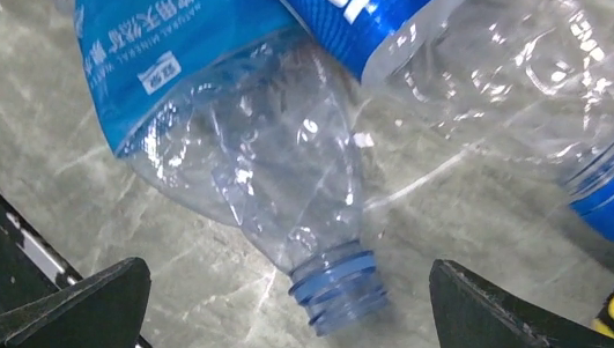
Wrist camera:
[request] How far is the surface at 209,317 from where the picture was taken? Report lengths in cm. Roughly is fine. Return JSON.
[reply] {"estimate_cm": 22}
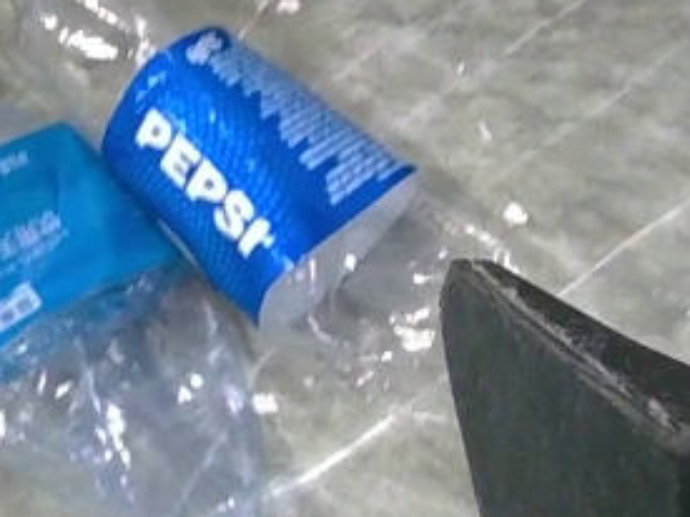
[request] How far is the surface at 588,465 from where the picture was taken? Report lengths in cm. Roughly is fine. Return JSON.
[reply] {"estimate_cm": 11}
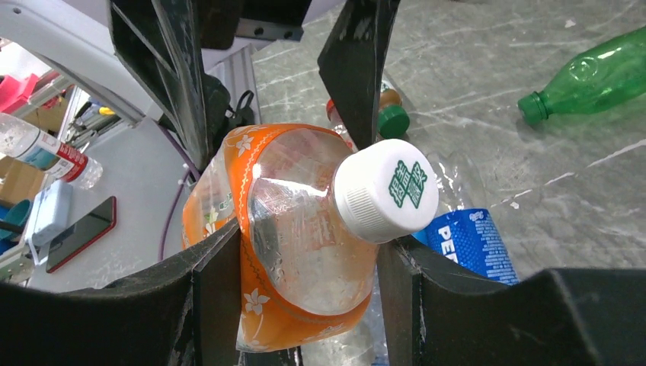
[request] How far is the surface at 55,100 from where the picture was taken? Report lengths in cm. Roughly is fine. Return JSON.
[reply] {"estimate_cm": 108}
